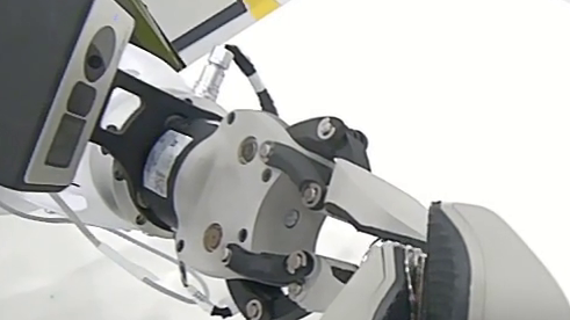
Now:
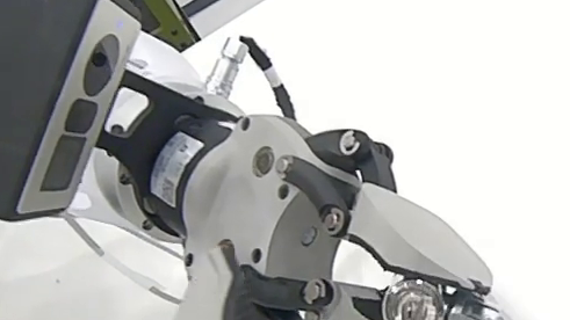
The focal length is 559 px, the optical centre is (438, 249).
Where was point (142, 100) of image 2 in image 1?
[135, 100]
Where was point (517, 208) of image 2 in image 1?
[492, 204]
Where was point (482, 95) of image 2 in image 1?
[458, 104]
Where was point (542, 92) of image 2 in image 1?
[515, 98]
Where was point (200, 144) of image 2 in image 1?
[189, 138]
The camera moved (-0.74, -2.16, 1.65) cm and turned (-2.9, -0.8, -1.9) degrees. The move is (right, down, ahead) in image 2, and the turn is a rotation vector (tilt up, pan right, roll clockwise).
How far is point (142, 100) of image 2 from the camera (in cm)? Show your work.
Match in image 1: (135, 100)
Lens distortion: small
Without the rotation = (135, 100) rotated by (2.9, 0.8, 1.9) degrees = (146, 61)
Shift in y = 61 - 100 = -39 px
Pixels from centre = 61 - 249 = -188 px
Depth = (focal length · move down - pixels from centre · move ahead) / shift = (559 · (-2.16) - (-188) · 1.65) / (-39) = (-1207.44 - (-310.2)) / (-39) = -897.24 / (-39) = 23.0 cm
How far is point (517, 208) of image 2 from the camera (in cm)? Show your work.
Match in image 1: (492, 204)
Lens distortion: small
Without the rotation = (492, 204) rotated by (2.9, 0.8, 1.9) degrees = (502, 177)
Shift in y = 177 - 208 = -31 px
Pixels from centre = 177 - 249 = -72 px
Depth = (focal length · move down - pixels from centre · move ahead) / shift = (559 · (-2.16) - (-72) · 1.65) / (-31) = (-1207.44 - (-118.8)) / (-31) = -1088.64 / (-31) = 35.1 cm
